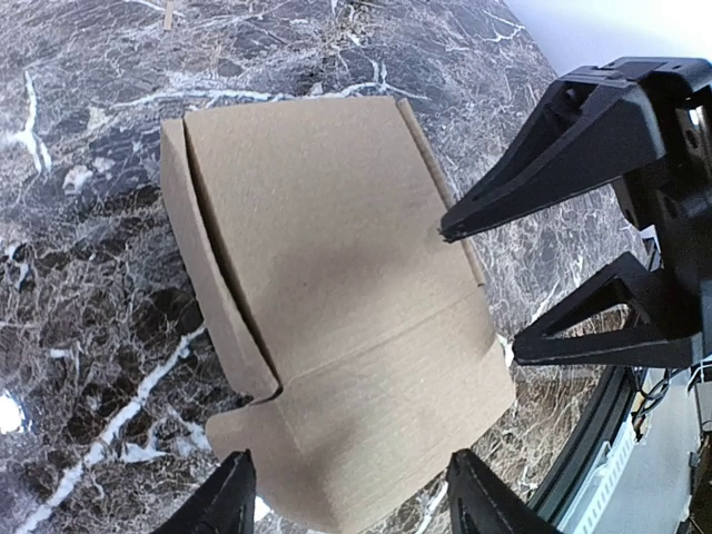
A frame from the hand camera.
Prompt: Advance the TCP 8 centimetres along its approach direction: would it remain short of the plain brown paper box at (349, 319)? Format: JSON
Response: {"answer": false}

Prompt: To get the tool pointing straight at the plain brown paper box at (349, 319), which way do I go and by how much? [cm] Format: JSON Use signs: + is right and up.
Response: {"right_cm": -0.2, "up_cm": 1.8}

